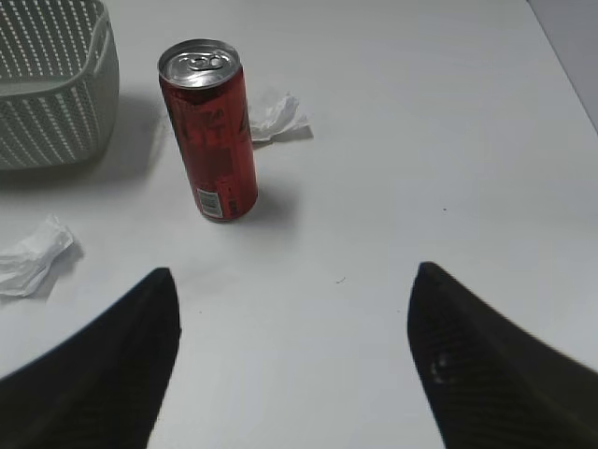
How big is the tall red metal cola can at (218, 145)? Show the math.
Actual span ~ 14.8 cm
Edges: (192, 40), (237, 219)
Span in the image = sqrt((237 - 192)**2 + (219 - 40)**2) = 185 px
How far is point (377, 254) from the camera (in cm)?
37.4
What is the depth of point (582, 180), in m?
0.417
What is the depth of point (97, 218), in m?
0.402
